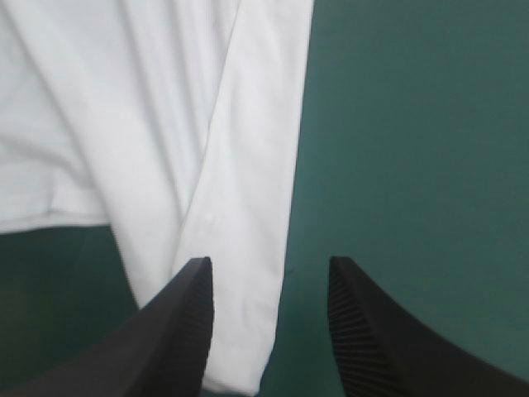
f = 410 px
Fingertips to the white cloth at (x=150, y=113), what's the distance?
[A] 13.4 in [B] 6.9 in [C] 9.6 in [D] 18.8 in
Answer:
[C] 9.6 in
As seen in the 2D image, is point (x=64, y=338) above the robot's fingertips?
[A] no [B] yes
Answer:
[A] no
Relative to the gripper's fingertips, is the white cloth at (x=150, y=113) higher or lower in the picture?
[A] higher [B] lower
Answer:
[A] higher
